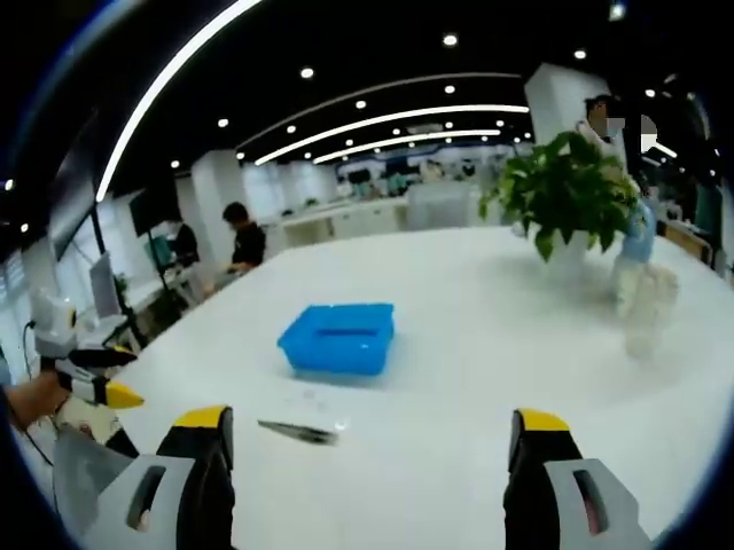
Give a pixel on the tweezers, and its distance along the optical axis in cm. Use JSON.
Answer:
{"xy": [296, 431], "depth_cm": 25.8}

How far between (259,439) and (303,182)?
5759 mm

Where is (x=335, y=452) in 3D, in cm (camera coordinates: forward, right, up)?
(22.7, -3.9, -17.9)

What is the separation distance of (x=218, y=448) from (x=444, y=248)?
2.660 feet

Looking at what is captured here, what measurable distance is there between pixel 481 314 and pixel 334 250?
2.469ft

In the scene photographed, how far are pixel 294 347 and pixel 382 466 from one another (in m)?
0.217

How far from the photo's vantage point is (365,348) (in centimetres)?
31.6

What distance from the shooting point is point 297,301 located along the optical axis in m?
0.616

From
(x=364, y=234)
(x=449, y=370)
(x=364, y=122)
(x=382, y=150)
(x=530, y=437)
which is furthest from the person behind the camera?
(x=382, y=150)

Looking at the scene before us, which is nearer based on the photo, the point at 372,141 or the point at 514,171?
the point at 514,171

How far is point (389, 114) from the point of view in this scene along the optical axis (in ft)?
11.466

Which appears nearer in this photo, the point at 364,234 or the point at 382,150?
the point at 364,234

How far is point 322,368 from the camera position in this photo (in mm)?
356

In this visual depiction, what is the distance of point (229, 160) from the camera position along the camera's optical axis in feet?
9.950

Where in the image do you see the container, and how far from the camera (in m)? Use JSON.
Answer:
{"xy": [340, 339], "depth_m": 0.424}

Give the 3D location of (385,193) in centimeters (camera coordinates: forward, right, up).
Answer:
(481.5, 32.5, 206.7)

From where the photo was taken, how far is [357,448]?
228 millimetres

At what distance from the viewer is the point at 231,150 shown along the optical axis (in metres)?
3.015

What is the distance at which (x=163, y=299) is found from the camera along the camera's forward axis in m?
1.690
